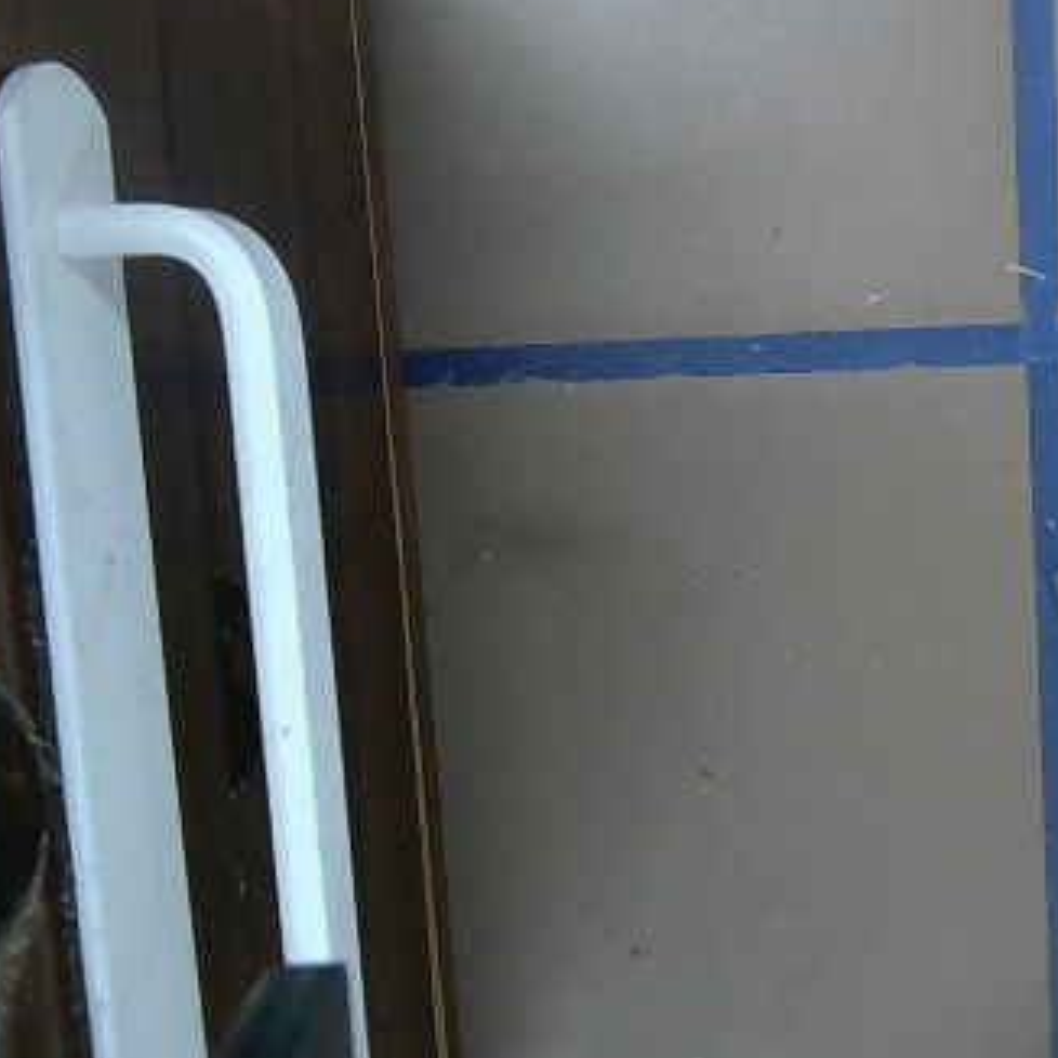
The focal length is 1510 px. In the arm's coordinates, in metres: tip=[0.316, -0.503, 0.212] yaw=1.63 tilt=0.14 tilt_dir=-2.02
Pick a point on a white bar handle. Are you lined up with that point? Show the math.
White bar handle: pixel (73, 238)
Going straight down, the gripper lands at: (848, 640)
Gap right in the image ≈ -0.102 m
Gap up in the image ≈ 0.087 m
Image right, in the arm's axes = (cos(yaw), sin(yaw)) = (cos(1.63), sin(1.63)) = (-0.059, 0.998)
Image up, in the arm's axes = (-sin(yaw), cos(yaw)) = (-0.998, -0.059)
Move = gap right · image right + gap up · image up = -0.102 · (-0.059, 0.998) + 0.087 · (-0.998, -0.059) = (-0.081, -0.107) m
Target = tip + move = (0.316, -0.503) + (-0.081, -0.107) = (0.235, -0.610) m
Length of the move = √((-0.081)² + (-0.107)²) = 0.134 m
Lined up (within 0.02 m)? 0.134 ≥ 0.02, so no
